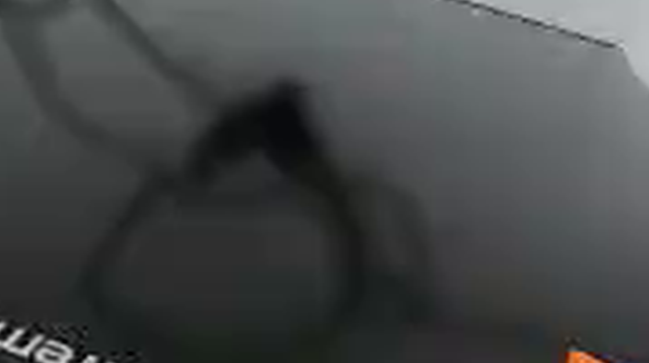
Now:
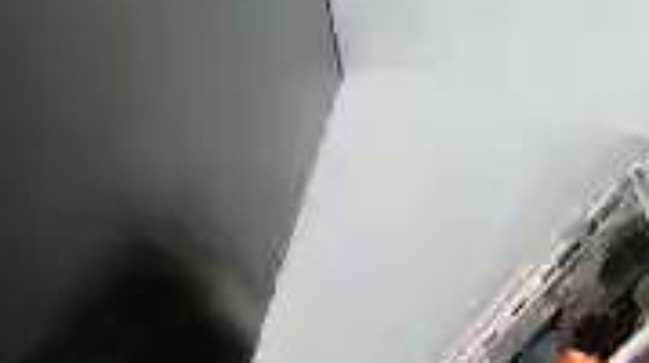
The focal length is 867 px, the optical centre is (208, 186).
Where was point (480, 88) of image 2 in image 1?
hidden
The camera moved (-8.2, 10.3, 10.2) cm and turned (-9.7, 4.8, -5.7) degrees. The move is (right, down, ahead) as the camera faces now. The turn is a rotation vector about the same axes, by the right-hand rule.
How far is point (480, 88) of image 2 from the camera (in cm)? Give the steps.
Match in image 1: hidden, so can't triangulate
Estimated depth ≈ 89.4 cm
